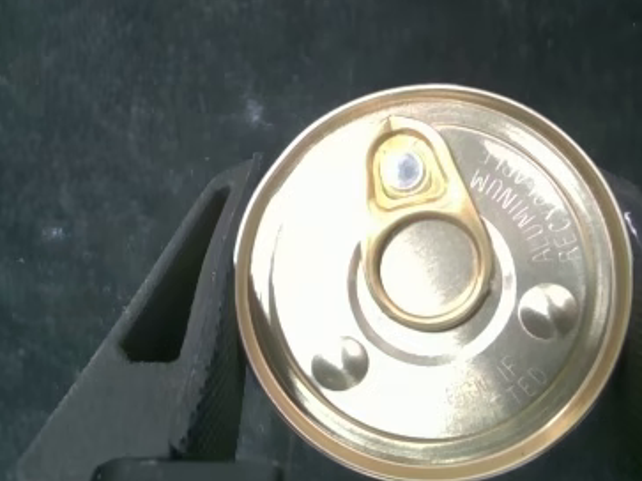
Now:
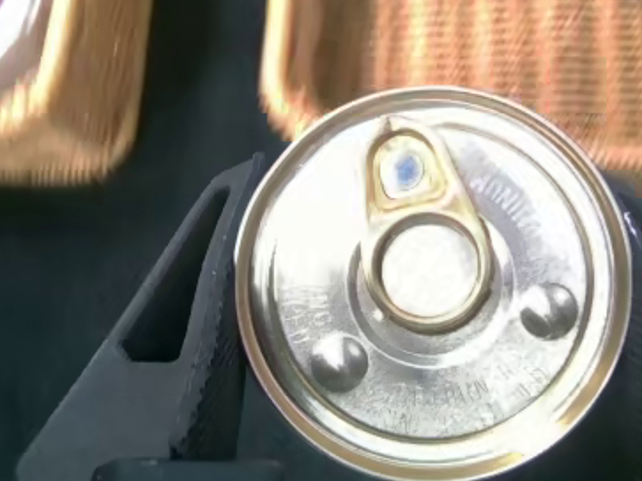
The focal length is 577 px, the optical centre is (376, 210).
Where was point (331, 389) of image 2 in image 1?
moved
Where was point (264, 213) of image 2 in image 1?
moved
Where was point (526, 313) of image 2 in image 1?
moved
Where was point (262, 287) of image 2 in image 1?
moved
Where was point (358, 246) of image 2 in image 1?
moved
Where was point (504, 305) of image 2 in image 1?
moved
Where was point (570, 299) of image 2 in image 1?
moved
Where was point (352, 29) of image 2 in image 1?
out of view
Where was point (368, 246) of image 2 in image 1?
moved
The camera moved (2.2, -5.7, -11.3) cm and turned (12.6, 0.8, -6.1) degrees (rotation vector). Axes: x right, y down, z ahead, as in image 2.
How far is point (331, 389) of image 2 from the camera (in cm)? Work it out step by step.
In image 1: it moved, so can't triangulate
Depth ≈ 9.7 cm
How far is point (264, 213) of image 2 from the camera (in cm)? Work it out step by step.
In image 1: it moved, so can't triangulate
Depth ≈ 10.4 cm
